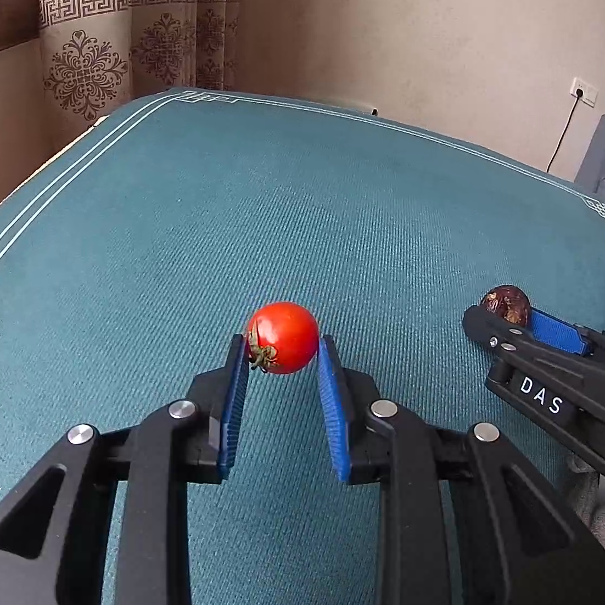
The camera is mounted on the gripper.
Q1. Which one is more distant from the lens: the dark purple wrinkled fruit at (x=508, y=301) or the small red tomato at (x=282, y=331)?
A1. The dark purple wrinkled fruit.

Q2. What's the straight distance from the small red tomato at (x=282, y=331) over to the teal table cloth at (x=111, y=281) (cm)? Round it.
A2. That's roughly 12 cm.

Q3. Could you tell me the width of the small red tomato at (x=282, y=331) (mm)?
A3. Something like 26 mm.

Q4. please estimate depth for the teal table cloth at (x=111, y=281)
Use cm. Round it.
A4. It's roughly 18 cm from the lens.

